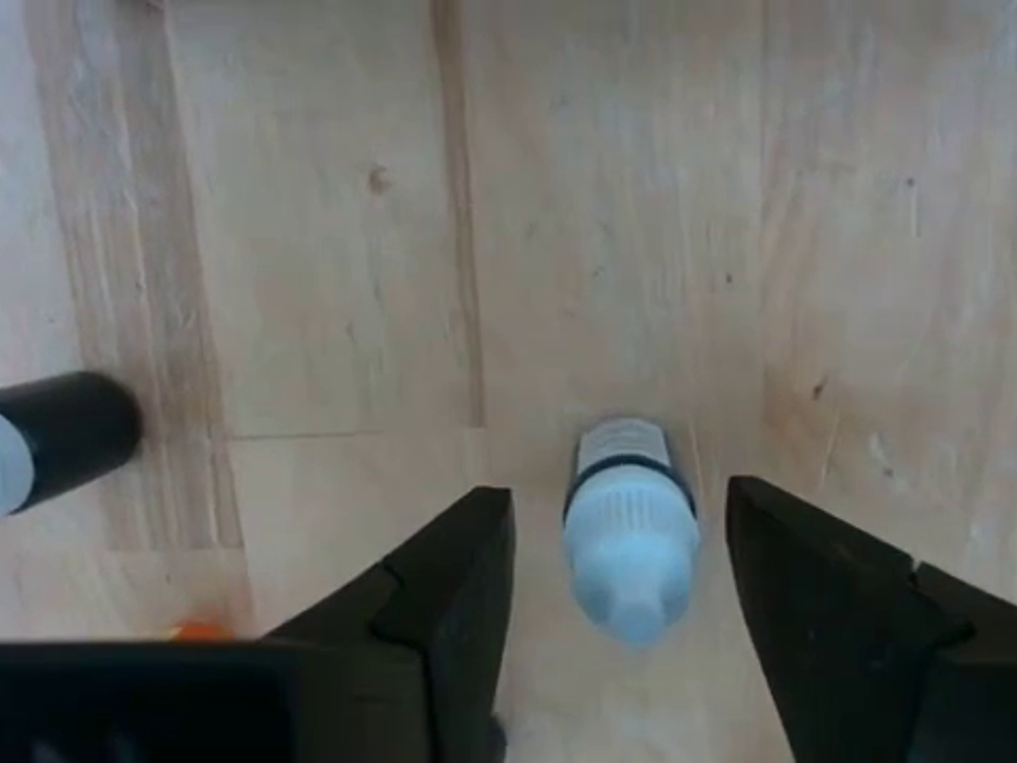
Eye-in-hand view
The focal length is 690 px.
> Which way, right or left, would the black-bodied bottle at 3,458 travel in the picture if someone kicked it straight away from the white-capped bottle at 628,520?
left
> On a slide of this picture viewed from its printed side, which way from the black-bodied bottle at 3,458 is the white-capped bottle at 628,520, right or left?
right
